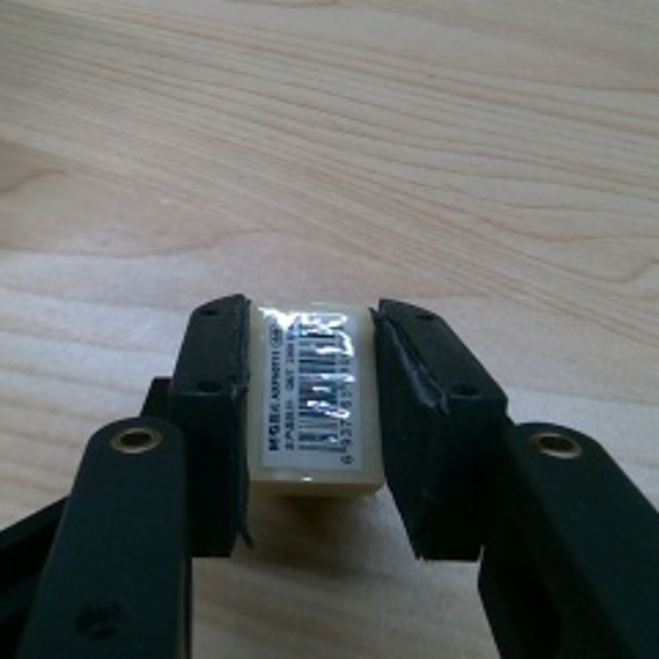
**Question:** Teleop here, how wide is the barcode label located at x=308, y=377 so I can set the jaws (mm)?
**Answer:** 14 millimetres

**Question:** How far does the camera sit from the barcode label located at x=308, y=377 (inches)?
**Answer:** 3.6 inches

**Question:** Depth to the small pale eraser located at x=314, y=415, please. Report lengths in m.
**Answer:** 0.087 metres

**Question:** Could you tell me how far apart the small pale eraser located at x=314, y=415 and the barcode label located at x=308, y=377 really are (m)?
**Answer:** 0.006 metres

